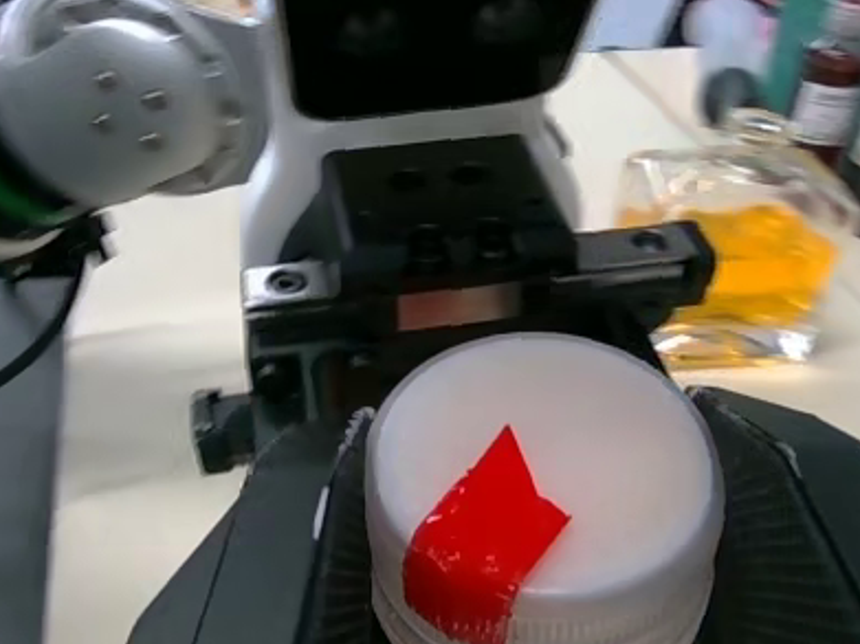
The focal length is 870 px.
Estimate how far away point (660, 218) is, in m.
0.37
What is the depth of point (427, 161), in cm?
13.8
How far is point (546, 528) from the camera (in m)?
0.08
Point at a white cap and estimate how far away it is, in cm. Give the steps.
Location: (599, 627)
Endpoints: (368, 527), (720, 527)
Apparent span = 720 - 368 = 352 px
Actual span ~ 3.2 cm
Depth = focal length * actual span / apparent span = 870 * 3.2 / 352 = 7.9 cm
